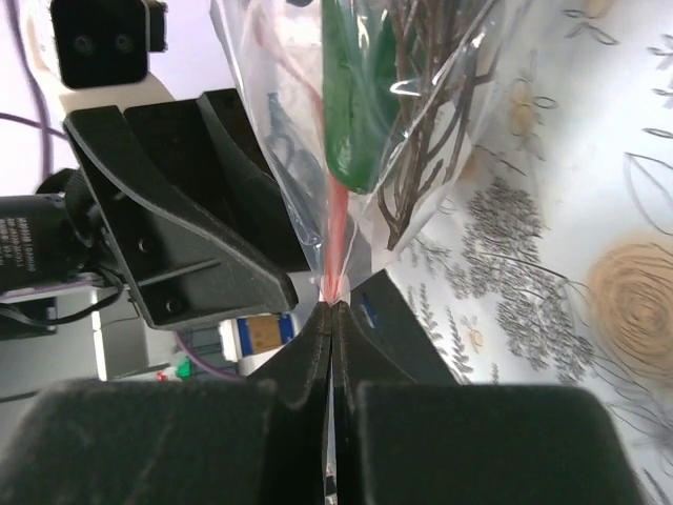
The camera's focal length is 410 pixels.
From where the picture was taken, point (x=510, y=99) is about 15.5 cm away.
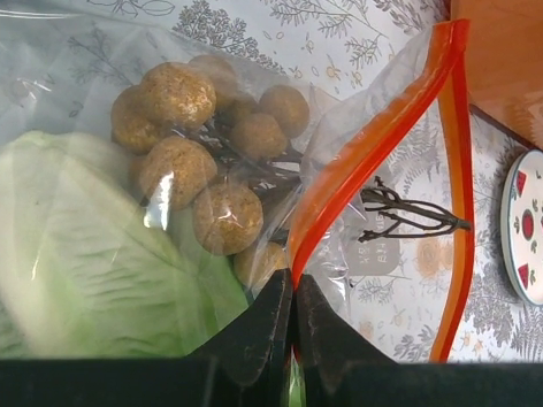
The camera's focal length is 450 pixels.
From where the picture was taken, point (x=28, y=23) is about 22.2 cm away.
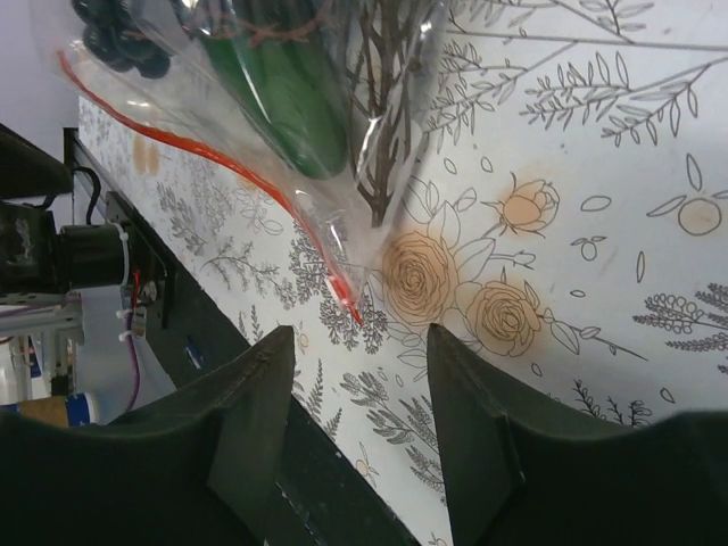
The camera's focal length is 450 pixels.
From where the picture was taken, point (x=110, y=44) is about 20.2 cm away.
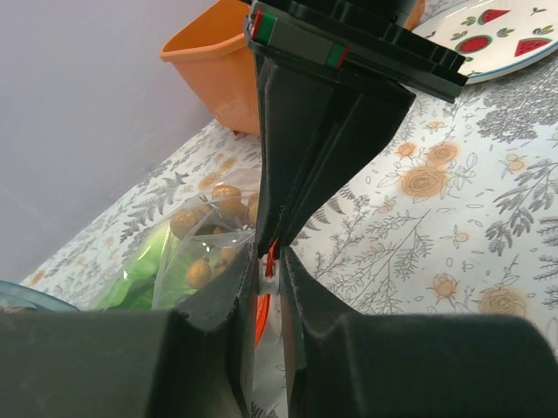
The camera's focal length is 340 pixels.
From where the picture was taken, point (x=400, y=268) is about 28.8 cm away.
